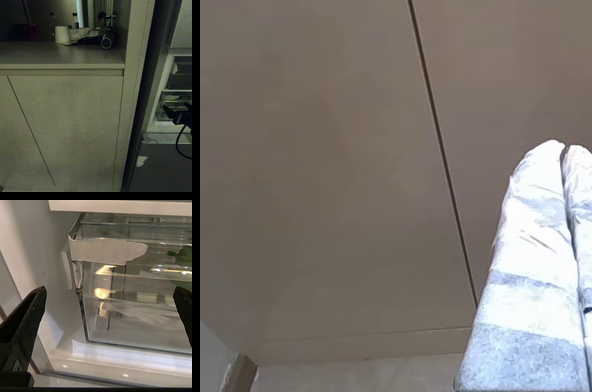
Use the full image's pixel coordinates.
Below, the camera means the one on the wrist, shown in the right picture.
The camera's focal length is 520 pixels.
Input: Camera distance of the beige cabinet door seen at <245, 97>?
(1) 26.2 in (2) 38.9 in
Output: (1) 26.2 in
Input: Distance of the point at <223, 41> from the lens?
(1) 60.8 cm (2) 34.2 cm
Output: (1) 60.8 cm
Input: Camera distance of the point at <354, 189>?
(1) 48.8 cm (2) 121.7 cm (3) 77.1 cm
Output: (3) 77.1 cm
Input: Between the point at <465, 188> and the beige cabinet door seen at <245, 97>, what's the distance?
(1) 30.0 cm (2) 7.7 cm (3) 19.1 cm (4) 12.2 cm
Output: (1) 30.0 cm
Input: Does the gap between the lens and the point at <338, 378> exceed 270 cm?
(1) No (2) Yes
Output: (1) No
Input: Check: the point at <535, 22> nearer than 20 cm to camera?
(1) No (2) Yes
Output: (1) No
